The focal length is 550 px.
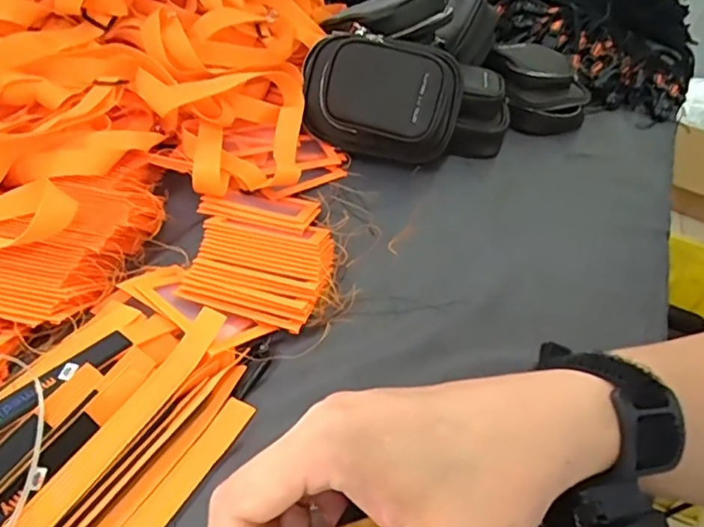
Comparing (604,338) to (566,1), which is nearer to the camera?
(604,338)

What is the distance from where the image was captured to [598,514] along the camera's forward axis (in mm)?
207

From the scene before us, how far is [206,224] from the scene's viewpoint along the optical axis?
1.577ft

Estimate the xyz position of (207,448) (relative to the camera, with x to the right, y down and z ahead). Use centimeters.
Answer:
(-9.3, 11.9, 35.2)

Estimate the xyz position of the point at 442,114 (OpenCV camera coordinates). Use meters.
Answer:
(0.095, -0.157, 0.575)

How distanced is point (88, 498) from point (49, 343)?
13.2 cm

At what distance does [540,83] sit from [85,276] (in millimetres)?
597

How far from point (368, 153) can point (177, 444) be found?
0.38m

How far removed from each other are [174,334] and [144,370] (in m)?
0.04

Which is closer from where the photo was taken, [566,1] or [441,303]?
[441,303]

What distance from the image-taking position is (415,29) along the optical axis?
67.7 cm

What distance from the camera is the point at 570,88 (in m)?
0.73

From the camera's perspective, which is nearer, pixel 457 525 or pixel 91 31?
pixel 457 525

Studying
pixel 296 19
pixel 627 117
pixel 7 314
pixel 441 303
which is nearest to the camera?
pixel 7 314

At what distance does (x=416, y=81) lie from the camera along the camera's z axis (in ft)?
1.82

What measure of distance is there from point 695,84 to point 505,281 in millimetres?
1853

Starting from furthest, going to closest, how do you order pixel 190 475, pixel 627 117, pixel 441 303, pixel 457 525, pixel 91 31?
pixel 627 117
pixel 91 31
pixel 441 303
pixel 190 475
pixel 457 525

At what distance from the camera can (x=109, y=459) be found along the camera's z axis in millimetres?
331

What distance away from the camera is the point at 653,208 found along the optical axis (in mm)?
628

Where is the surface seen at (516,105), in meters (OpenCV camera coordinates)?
(0.213, -0.205, 0.708)

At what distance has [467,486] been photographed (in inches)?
6.88

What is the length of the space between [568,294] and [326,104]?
1.016 ft

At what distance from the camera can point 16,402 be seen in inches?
13.05
